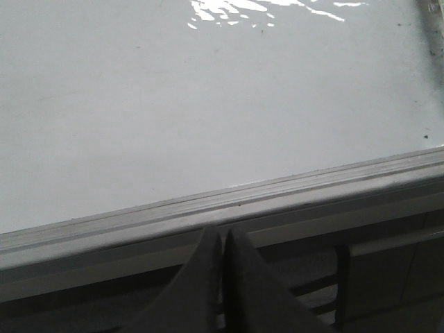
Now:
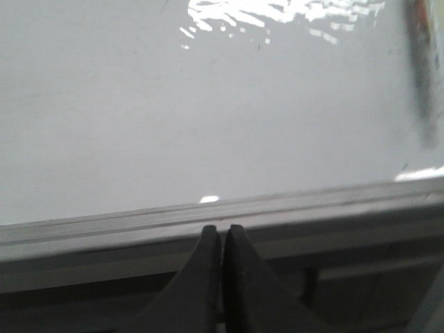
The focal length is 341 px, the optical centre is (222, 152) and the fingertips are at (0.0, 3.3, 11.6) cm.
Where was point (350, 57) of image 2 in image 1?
[358, 33]
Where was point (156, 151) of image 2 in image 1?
[167, 143]
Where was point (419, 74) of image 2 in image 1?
[431, 46]
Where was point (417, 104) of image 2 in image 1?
[433, 74]
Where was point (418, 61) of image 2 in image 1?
[430, 33]
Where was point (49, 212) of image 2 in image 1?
[71, 212]
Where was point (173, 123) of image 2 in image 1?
[182, 115]
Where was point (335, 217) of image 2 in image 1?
[358, 192]
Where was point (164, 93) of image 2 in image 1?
[171, 85]
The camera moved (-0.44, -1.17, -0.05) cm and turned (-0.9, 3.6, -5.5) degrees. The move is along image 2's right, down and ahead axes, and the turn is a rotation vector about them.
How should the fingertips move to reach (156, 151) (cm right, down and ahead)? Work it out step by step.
Same point in image 1: (167, 143)
Lens distortion: small
With the camera's turn undone = (167, 143) rotated by (0.9, -3.6, 5.5) degrees = (146, 131)
Shift in y = 131 − 151 = -20 px
Pixels from centre = 131 − 152 = -21 px
Depth = (focal length × move down − pixels from centre × move ahead) ÷ shift = (341 × (-1.17) − (-21) × (-0.05)) ÷ (-20) = (-398.97 − 1.05) ÷ (-20) = -400.02 ÷ (-20) = 20.0 cm
Right of the camera = (x − centre x) × depth ÷ focal length = (156 − 222) × 20.0 ÷ 341 = -3.9 cm
Down from the camera = (y − centre y) × depth ÷ focal length = (151 − 152) × 20.0 ÷ 341 = -0.1 cm
Offset = (right, down, depth) − fingertips = (-3.9, -0.1, 20.0) − (0.0, 3.3, 11.6) = (-3.9, -3.4, 8.4) cm
Between the fingers? no
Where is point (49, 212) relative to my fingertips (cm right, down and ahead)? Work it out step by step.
Same point in image 1: (71, 212)
Lens distortion: small
With the camera's turn undone = (71, 212) rotated by (0.9, -3.6, 5.5) degrees = (40, 192)
Shift in y = 192 − 212 = -20 px
Pixels from centre = 192 − 152 = 40 px
Depth = (focal length × move down − pixels from centre × move ahead) ÷ shift = (341 × (-1.17) − 40 × (-0.05)) ÷ (-20) = (-398.97 − (-2)) ÷ (-20) = -396.97 ÷ (-20) = 19.8 cm
Right of the camera = (x − centre x) × depth ÷ focal length = (49 − 222) × 19.8 ÷ 341 = -10.0 cm
Down from the camera = (y − centre y) × depth ÷ focal length = (212 − 152) × 19.8 ÷ 341 = 3.5 cm
Offset = (right, down, depth) − fingertips = (-10.0, 3.5, 19.8) − (0.0, 3.3, 11.6) = (-10.0, 0.2, 8.2) cm
Between the fingers? no
